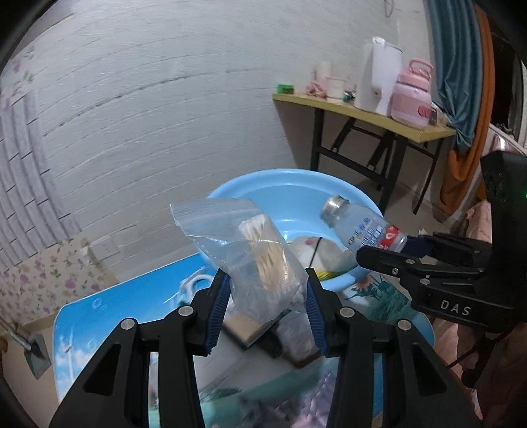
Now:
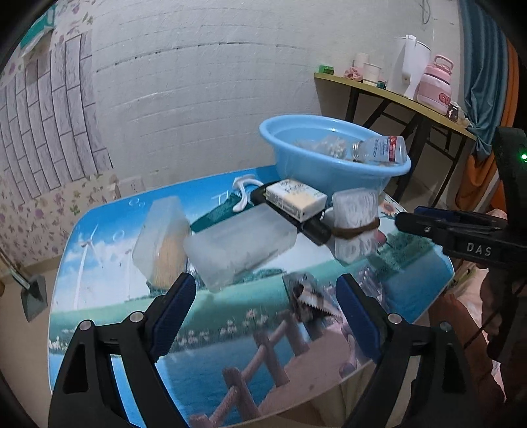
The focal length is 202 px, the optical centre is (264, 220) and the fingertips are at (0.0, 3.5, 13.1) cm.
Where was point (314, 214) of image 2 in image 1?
[263, 333]
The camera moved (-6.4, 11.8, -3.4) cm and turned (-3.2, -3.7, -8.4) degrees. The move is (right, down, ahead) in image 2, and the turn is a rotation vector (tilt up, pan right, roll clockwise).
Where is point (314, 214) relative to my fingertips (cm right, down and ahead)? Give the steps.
Same point in image 1: (263, 333)
Lens distortion: too large to triangulate
Depth ≈ 23.9 cm
Right of the camera ≈ 6.1 cm
Down from the camera ≈ -0.7 cm
From the fingertips = (right, down, depth) − fingertips = (6.1, -0.7, 23.9) − (0.0, 3.5, 13.1) = (6.1, -4.2, 10.8) cm
Between the fingers? no
